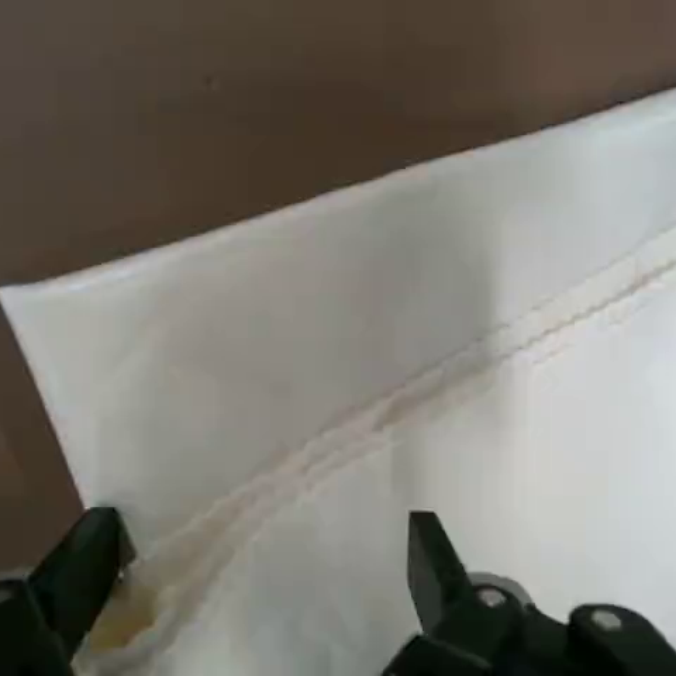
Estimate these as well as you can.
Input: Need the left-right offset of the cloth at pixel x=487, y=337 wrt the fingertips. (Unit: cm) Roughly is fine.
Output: Roughly 7 centimetres right for the cloth at pixel x=487, y=337.
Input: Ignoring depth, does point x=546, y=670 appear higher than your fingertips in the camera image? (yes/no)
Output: No.
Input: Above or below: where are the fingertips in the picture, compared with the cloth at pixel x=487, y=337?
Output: The fingertips appear below the cloth at pixel x=487, y=337 in the picture.
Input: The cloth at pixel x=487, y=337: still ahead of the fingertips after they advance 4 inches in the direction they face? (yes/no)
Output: No
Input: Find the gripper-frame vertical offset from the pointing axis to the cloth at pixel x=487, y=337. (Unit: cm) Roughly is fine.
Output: The TCP, moving up or down in gripper coordinates to center on the cloth at pixel x=487, y=337, needs to go 5 centimetres up.
